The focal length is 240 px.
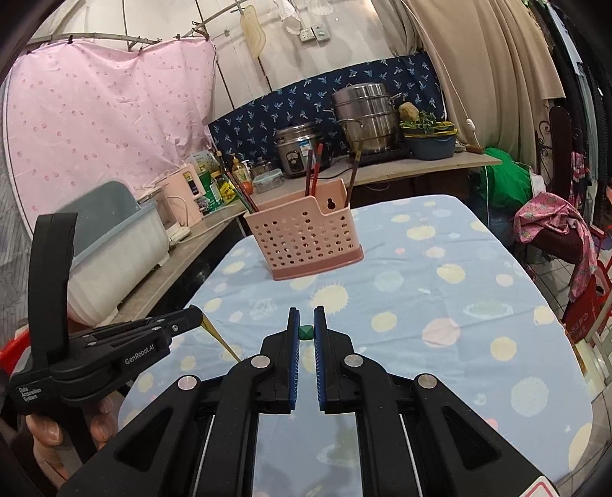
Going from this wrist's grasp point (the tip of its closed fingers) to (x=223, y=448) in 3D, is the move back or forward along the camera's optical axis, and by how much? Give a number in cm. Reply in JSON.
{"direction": "back", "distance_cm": 9.3}

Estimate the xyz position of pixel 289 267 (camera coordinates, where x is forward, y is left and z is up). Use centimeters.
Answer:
(45.7, 3.4, -2.0)

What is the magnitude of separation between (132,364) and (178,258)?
597 millimetres

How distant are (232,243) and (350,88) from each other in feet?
2.747

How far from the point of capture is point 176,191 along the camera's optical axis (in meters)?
0.827

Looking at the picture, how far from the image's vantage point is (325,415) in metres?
0.212

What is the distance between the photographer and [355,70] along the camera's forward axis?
99.9 cm

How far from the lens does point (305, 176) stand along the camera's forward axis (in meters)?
1.131

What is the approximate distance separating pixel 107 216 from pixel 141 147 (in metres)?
0.431

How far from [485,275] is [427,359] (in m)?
0.172

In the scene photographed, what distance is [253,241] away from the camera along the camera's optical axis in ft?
2.348

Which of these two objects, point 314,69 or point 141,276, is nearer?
point 141,276

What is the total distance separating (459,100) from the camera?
838mm

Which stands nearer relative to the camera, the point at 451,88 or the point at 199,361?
the point at 199,361

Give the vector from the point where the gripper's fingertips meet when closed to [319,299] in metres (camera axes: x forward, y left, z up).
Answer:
(0.251, -0.018, -0.032)

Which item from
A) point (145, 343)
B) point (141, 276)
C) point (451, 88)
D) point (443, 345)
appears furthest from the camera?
point (451, 88)

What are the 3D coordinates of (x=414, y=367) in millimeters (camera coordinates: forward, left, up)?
(223, -118, -122)

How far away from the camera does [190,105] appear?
1055 millimetres

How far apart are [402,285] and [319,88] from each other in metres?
1.250

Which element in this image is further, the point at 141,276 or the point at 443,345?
the point at 141,276

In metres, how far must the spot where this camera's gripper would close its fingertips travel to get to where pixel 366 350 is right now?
0.174

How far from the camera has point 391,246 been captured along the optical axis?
436 millimetres

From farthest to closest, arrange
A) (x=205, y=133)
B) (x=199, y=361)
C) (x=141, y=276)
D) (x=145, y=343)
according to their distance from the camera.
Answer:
(x=205, y=133) → (x=141, y=276) → (x=199, y=361) → (x=145, y=343)

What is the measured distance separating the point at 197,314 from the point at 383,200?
2.898 ft

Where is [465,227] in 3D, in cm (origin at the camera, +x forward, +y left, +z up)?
(40.3, -32.2, 6.0)

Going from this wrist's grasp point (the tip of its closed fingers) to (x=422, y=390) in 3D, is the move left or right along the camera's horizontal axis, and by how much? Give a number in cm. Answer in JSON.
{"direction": "right", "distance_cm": 3.2}

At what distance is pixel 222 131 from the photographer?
132.3 cm
